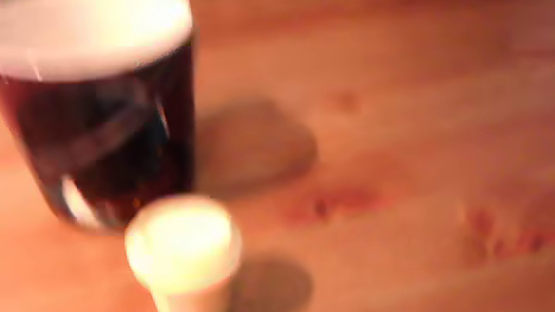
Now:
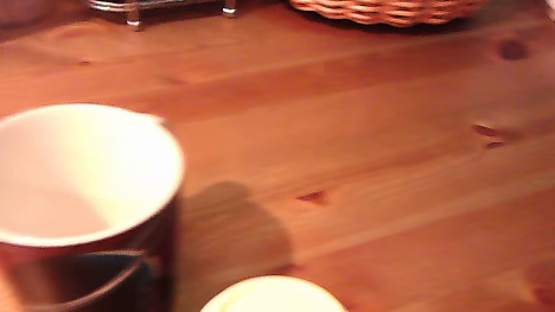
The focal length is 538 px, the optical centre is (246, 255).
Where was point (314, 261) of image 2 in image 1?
[339, 157]
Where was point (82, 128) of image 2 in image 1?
[100, 2]
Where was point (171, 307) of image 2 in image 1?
[188, 190]
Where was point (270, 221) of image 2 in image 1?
[296, 125]
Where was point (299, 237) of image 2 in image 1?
[324, 138]
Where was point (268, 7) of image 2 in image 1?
out of view
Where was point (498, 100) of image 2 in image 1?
[547, 24]
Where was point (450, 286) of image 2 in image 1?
[485, 177]
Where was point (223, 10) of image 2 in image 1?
out of view
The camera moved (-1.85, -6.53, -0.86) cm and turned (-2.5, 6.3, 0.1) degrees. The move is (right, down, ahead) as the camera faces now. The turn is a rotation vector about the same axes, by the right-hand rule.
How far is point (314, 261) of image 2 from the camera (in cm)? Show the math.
Match in image 1: (339, 157)
Lens distortion: small
Without the rotation = (339, 157) rotated by (2.5, -6.3, -0.1) degrees = (279, 134)
Parallax in y = 134 - 261 = -127 px
Pixels from centre = 134 - 255 = -121 px
Depth = (focal length · move down - pixels from centre · move ahead) / parallax = (538 · (-6.53) - (-121) · (-0.86)) / (-127) = (-3513.14 - 104.06) / (-127) = -3617.2 / (-127) = 28.5 cm
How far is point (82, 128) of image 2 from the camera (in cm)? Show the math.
Match in image 1: (100, 2)
Lens distortion: small
Without the rotation = (100, 2) rotated by (2.5, -6.3, -0.1) degrees = (30, -37)
Parallax in y = -37 - 128 = -165 px
Pixels from centre = -37 - 255 = -292 px
Depth = (focal length · move down - pixels from centre · move ahead) / parallax = (538 · (-6.53) - (-292) · (-0.86)) / (-165) = (-3513.14 - 251.12) / (-165) = -3764.26 / (-165) = 22.8 cm
